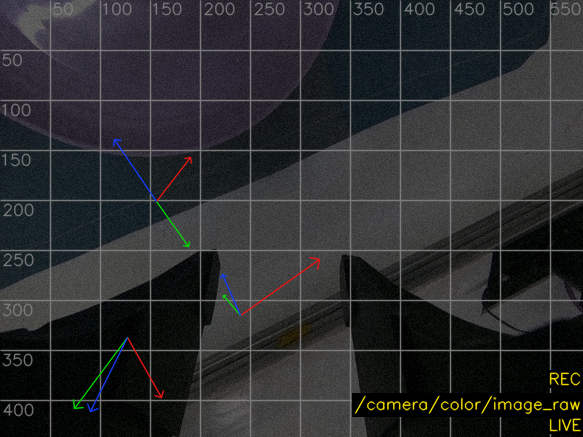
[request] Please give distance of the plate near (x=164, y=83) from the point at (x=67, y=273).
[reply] around 14.7 cm
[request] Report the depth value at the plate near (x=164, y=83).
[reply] around 20.1 cm
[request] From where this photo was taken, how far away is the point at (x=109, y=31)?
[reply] around 17.9 cm
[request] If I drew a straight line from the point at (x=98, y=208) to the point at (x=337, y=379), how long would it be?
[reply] around 34.3 cm
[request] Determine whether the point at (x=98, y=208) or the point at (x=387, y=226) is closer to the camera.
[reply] the point at (x=98, y=208)
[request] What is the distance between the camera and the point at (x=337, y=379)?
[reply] around 43.7 cm
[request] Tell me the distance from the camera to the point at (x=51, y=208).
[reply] around 21.5 cm
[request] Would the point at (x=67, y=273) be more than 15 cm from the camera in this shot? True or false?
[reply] true
